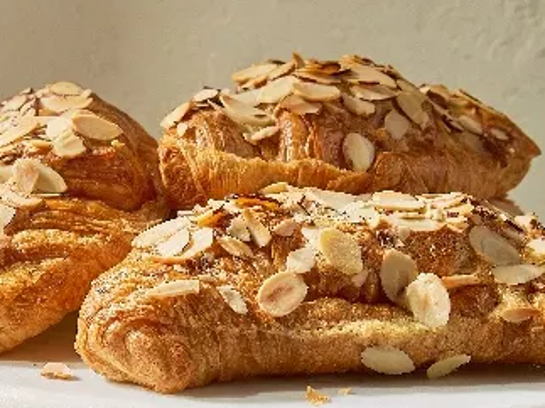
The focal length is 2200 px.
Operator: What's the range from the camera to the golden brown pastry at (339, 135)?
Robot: 78.7 centimetres.
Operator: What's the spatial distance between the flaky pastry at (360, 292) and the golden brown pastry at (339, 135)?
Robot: 11.1 centimetres.
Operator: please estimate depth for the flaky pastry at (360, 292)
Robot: 69.3 centimetres.
